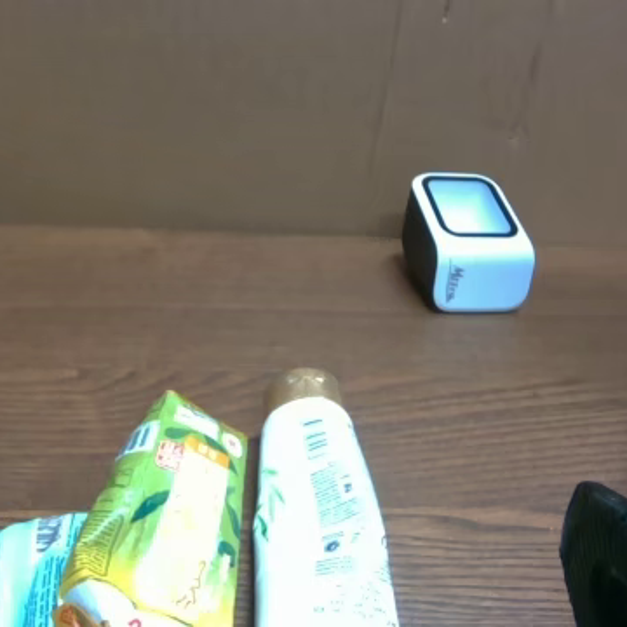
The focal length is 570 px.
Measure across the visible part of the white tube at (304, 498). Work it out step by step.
Real span ≈ 5.7 cm
Opposite edges: (258, 500), (375, 497)
Span in pixels = √((375 − 258)² + (500 − 497)²) = 117 px
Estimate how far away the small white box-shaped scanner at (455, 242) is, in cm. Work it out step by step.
Real span ≈ 11.0 cm
Opposite edges: (403, 242), (530, 242)
Span in pixels = 530 − 403 = 127 px
Distance = focal length × real span / span in pixels = 570 × 11.0 / 127 = 49.4 cm
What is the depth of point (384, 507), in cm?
30.9
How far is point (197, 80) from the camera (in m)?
0.556
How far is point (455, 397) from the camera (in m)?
0.396
